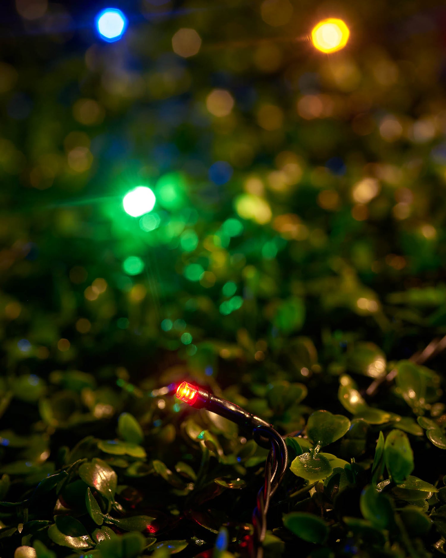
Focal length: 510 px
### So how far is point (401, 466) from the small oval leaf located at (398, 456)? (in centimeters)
0.2 cm

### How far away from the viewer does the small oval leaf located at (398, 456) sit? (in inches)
4.5 in

